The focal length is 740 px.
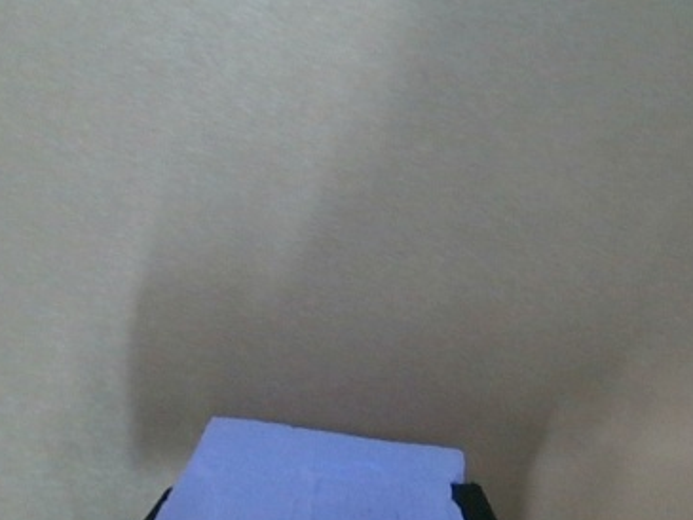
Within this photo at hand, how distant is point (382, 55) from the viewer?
0.160 metres

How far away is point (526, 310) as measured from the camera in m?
0.168

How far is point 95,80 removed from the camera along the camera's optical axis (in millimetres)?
159

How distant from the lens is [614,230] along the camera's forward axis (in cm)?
16.6

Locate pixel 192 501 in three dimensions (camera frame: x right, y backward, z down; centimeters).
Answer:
(-2.8, -13.6, 4.4)

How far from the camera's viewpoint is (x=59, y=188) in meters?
0.162

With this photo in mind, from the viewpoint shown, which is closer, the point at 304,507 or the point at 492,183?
the point at 304,507

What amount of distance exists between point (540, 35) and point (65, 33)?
10.3 centimetres

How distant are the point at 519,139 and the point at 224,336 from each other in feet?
0.261

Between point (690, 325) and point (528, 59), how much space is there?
2.85 inches

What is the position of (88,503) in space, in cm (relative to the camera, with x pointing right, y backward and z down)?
(-5.9, -17.2, 5.6)

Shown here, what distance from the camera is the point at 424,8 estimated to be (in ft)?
0.520

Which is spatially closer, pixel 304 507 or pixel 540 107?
pixel 304 507

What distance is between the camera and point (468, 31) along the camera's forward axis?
159 millimetres

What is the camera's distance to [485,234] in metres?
0.165

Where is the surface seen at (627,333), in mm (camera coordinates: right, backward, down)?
(66, -169, 17)

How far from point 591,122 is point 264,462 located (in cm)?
10.3

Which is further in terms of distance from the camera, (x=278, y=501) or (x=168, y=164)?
(x=168, y=164)

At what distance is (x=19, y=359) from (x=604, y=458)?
137 millimetres

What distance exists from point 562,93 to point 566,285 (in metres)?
0.043

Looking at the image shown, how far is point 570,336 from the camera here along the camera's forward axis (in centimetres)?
16.9
